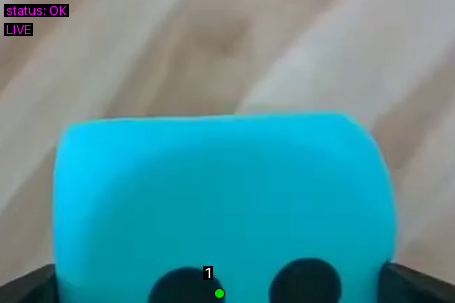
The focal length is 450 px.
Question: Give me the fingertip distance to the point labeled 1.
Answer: 1.2 cm.

